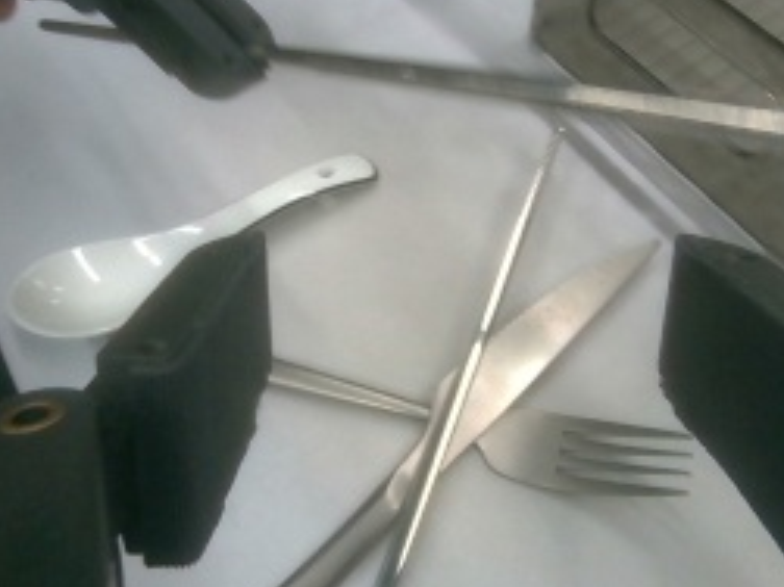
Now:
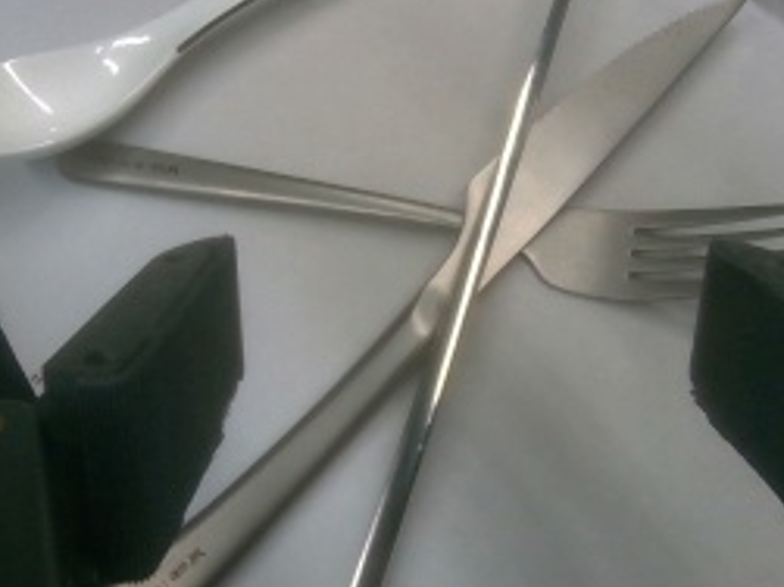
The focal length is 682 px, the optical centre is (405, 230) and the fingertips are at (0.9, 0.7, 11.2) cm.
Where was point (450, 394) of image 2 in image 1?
[414, 553]
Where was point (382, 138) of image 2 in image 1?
[371, 337]
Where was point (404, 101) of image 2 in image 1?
[391, 305]
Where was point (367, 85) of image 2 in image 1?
[362, 289]
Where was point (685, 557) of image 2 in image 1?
out of view
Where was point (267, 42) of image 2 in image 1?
[287, 244]
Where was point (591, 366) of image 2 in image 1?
[523, 542]
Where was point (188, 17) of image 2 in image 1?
[230, 225]
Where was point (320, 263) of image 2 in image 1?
[314, 440]
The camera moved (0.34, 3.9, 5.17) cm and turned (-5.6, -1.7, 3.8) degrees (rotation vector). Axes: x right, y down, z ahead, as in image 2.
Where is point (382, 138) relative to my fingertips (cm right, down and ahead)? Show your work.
Match in image 1: (371, 337)
Lens distortion: small
Corrected for the turn = (371, 337) rotated by (5.6, 1.7, -3.8) degrees = (396, 271)
Shift in y = 271 − 138 = 133 px
Pixels from centre = 271 − 230 = 41 px
Depth = (focal length × move down − pixels from centre × move ahead) ÷ shift = (682 × 3.9 − 41 × 5.17) ÷ 133 = (2659.8 − 211.97) ÷ 133 = 2447.83 ÷ 133 = 18.4 cm
Right of the camera = (x − centre x) × depth ÷ focal length = (382 − 405) × 18.4 ÷ 682 = -0.6 cm
Down from the camera = (y − centre y) × depth ÷ focal length = (138 − 230) × 18.4 ÷ 682 = -2.5 cm
From the fingertips = (right, down, depth) − fingertips = (-0.6, -2.5, 18.4) − (0.9, 0.7, 11.2) = (-1.5, -3.2, 7.2) cm
Is that point where the fingertips would close? no
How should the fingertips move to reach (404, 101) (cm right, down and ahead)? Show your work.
Match in image 1: (391, 305)
Lens distortion: small
Corrected for the turn = (391, 305) rotated by (5.6, 1.7, -3.8) degrees = (414, 238)
Shift in y = 238 − 101 = 137 px
Pixels from centre = 238 − 230 = 8 px
Depth = (focal length × move down − pixels from centre × move ahead) ÷ shift = (682 × 3.9 − 8 × 5.17) ÷ 137 = (2659.8 − 41.36) ÷ 137 = 2618.44 ÷ 137 = 19.1 cm
Right of the camera = (x − centre x) × depth ÷ focal length = (404 − 405) × 19.1 ÷ 682 = 0.0 cm
Down from the camera = (y − centre y) × depth ÷ focal length = (101 − 230) × 19.1 ÷ 682 = -3.6 cm
From the fingertips = (right, down, depth) − fingertips = (0.0, -3.6, 19.1) − (0.9, 0.7, 11.2) = (-0.9, -4.3, 7.9) cm
Is that point where the fingertips would close? no
